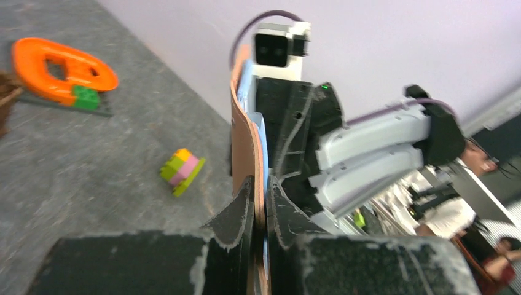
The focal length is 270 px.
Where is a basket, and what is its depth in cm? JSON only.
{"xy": [10, 84], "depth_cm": 28.8}
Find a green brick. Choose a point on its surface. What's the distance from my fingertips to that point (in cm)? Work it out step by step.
Where the fingertips would meet: at (261, 181), depth: about 14.9 cm
Green brick: at (87, 98), depth: about 41.4 cm
Ahead = object depth - fingertip depth = 41.4 - 14.9 = 26.5 cm
Right of the fingertips: about -27.7 cm
Down from the fingertips: about -9.8 cm
Straight-line distance = sqrt(ahead^2 + right^2 + down^2) = sqrt(26.5^2 + (-27.7)^2 + (-9.8)^2) = 39.6 cm
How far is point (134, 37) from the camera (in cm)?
70.4
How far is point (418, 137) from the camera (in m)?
0.417
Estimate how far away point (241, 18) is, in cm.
69.2
